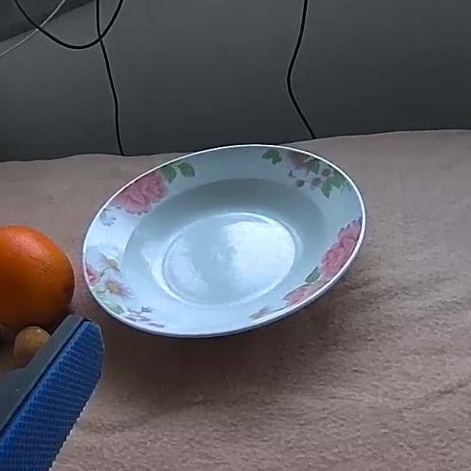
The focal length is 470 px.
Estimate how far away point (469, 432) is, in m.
0.185
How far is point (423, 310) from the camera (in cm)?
25.2
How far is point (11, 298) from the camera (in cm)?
23.5
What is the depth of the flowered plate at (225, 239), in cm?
28.4
